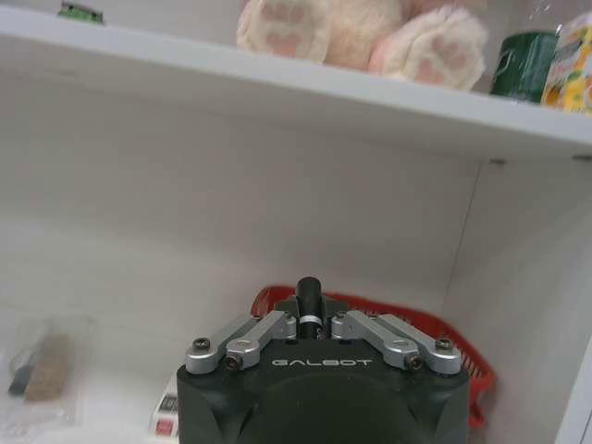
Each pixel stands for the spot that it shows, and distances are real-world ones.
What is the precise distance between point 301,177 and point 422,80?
24.3cm

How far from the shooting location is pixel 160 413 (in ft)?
1.136

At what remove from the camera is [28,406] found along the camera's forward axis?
1.136 feet

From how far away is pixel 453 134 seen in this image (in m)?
0.303

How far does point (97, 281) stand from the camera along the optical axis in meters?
0.520

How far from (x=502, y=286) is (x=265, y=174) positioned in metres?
0.309

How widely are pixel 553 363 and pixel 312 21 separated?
32.2 centimetres

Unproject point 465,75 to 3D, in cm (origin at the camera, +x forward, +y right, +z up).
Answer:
(26.2, 12.7, 10.9)

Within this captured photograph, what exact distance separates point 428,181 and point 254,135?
0.786ft

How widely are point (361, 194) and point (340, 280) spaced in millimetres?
123

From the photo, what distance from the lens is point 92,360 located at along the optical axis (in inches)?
17.41

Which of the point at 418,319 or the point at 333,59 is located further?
the point at 418,319

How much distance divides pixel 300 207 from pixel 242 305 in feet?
0.533

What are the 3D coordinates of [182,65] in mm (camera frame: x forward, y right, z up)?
(240, -72, 107)

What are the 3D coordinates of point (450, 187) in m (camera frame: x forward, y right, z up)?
(0.482, 0.212, 0.050)

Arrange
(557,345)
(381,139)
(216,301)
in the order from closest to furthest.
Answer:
(557,345) < (381,139) < (216,301)

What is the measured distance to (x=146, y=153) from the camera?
19.30 inches

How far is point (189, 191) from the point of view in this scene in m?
0.496

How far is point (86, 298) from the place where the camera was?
0.525 metres

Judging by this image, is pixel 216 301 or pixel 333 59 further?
pixel 216 301

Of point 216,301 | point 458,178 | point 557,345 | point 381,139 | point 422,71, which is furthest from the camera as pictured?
point 216,301

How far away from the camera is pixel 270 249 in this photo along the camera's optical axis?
19.82 inches
